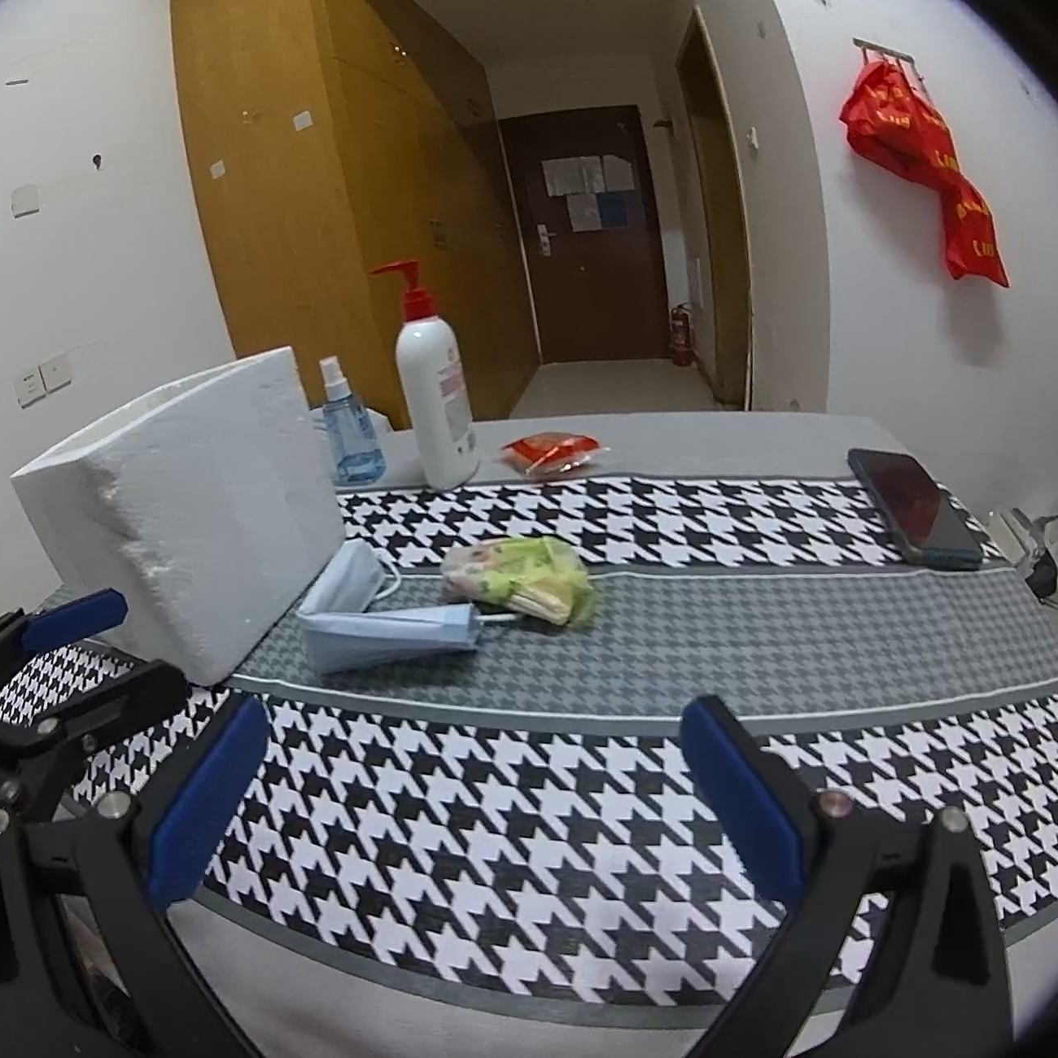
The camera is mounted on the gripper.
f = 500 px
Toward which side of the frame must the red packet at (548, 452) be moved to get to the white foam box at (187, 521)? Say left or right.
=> Left
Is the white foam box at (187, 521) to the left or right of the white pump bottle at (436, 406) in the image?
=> Left
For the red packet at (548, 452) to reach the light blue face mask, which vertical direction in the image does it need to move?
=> Down
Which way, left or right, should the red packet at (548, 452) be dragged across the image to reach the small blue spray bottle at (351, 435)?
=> Left
